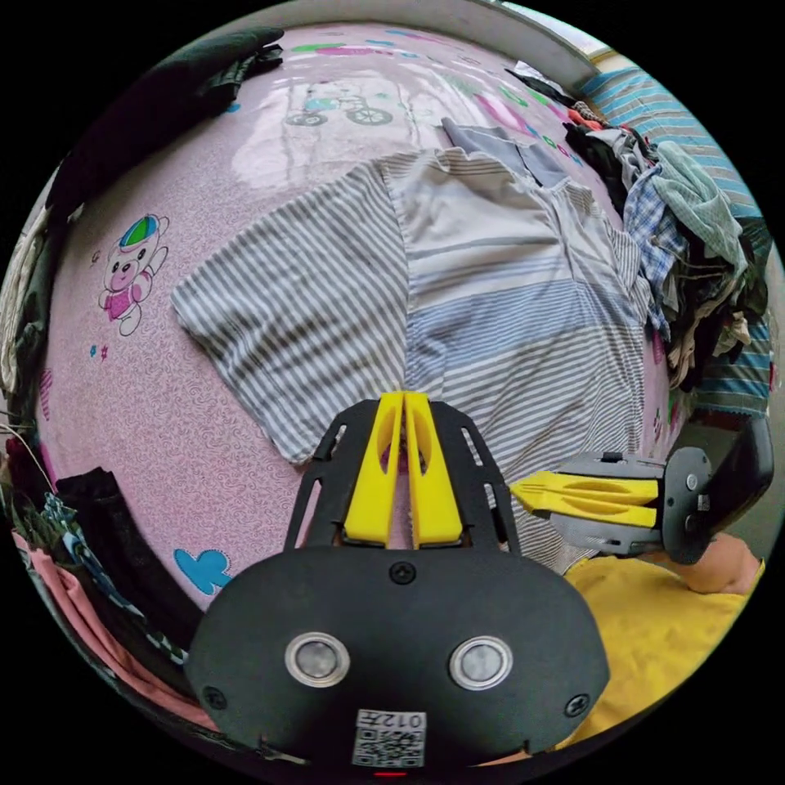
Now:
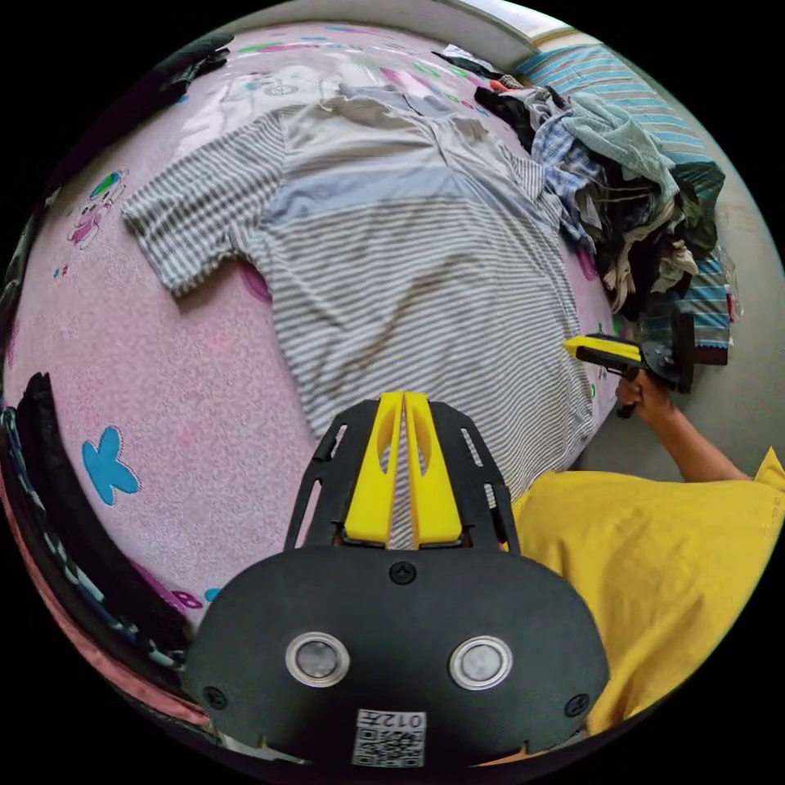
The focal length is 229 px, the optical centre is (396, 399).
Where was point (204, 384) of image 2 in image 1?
hidden
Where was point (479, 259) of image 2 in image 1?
[584, 400]
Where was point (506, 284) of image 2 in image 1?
[597, 415]
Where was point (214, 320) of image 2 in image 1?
hidden
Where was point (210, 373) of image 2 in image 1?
hidden
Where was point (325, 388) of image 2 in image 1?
hidden
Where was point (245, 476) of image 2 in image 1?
hidden
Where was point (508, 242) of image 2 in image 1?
[607, 363]
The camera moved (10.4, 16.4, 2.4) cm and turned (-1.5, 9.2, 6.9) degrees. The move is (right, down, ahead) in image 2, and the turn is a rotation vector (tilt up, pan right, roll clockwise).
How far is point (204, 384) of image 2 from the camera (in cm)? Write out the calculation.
Match in image 1: hidden, so can't triangulate
Depth by eye: about 18.2 cm
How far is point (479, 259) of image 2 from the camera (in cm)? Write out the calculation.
Match in image 1: (584, 400)
Lens distortion: too large to triangulate
Depth by eye: about 28.0 cm
